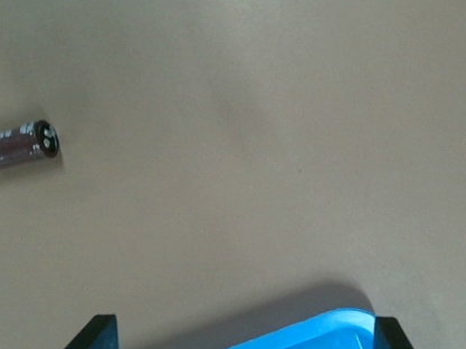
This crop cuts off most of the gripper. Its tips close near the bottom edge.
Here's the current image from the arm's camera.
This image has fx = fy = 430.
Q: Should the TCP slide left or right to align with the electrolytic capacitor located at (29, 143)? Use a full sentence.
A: The lateral correction needed for the electrolytic capacitor located at (29, 143) is to the left.
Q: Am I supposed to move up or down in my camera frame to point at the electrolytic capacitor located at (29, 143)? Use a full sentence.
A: As shown by the wrist cam, the gripper reaches the electrolytic capacitor located at (29, 143) in aim by moving up.
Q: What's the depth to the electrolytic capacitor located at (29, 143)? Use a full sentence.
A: From the lens, the electrolytic capacitor located at (29, 143) is about 30.6 cm away.
